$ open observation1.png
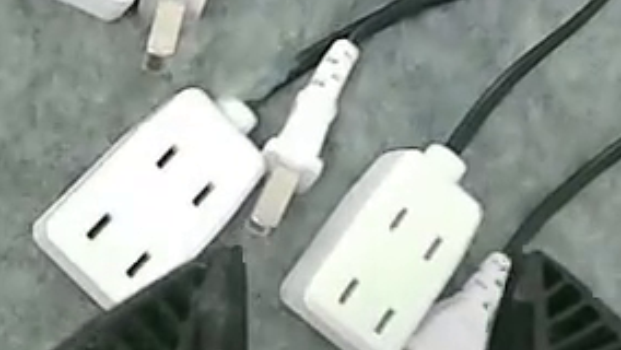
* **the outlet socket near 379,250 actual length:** 5.6 centimeters
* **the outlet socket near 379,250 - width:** 3.2 centimeters
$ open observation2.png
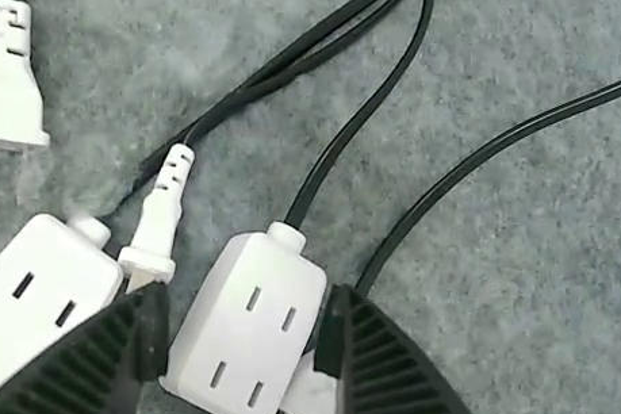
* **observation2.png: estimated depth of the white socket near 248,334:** 15.8 centimeters
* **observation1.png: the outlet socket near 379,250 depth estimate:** 23.4 centimeters
